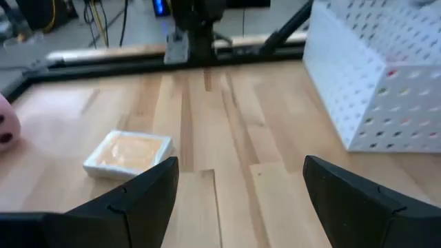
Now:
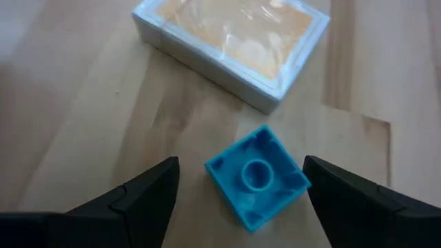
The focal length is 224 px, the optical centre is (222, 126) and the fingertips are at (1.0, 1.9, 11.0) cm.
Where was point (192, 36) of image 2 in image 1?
[110, 164]
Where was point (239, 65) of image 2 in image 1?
[131, 170]
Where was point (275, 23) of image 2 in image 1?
[145, 149]
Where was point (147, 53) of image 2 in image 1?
[93, 181]
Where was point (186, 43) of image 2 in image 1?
[108, 168]
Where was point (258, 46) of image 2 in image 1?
[139, 160]
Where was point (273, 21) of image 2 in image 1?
[145, 148]
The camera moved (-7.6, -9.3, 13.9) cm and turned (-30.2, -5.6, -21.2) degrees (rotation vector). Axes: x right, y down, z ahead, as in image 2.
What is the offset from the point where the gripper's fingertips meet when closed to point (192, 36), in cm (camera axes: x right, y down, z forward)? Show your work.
Same point in image 1: (110, 164)
Lens distortion: small
Without the rotation = (110, 164) rotated by (30.2, 5.6, 21.2) degrees = (143, 2)
Shift in x = 143 − 192 = -49 px
Pixels from centre = 143 − 222 = -79 px
Depth = (focal length × move right − pixels from centre × move ahead) ÷ shift = (224 × (-7.6) − (-79) × 13.9) ÷ (-49) = (-1702.4 − (-1098.1)) ÷ (-49) = -604.3 ÷ (-49) = 12.3 cm
Right of the camera = (x − centre x) × depth ÷ focal length = (192 − 222) × 12.3 ÷ 224 = -1.6 cm
Down from the camera = (y − centre y) × depth ÷ focal length = (36 − 126) × 12.3 ÷ 224 = -4.9 cm
Offset = (right, down, depth) − fingertips = (-1.6, -4.9, 12.3) − (1.0, 1.9, 11.0) = (-2.6, -6.8, 1.3) cm
Would the fingertips close on that exact spot? no
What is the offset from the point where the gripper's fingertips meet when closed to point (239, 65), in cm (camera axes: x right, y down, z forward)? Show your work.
Same point in image 1: (131, 170)
Lens distortion: small
Without the rotation = (131, 170) rotated by (30.2, 5.6, 21.2) degrees = (162, 17)
Shift in x = 162 − 239 = -77 px
Pixels from centre = 162 − 222 = -60 px
Depth = (focal length × move right − pixels from centre × move ahead) ÷ shift = (224 × (-7.6) − (-60) × 13.9) ÷ (-77) = (-1702.4 − (-834)) ÷ (-77) = -868.4 ÷ (-77) = 11.3 cm
Right of the camera = (x − centre x) × depth ÷ focal length = (239 − 222) × 11.3 ÷ 224 = 0.9 cm
Down from the camera = (y − centre y) × depth ÷ focal length = (65 − 126) × 11.3 ÷ 224 = -3.1 cm
Offset = (right, down, depth) − fingertips = (0.9, -3.1, 11.3) − (1.0, 1.9, 11.0) = (-0.1, -5.0, 0.3) cm
Would the fingertips close on that exact spot? no
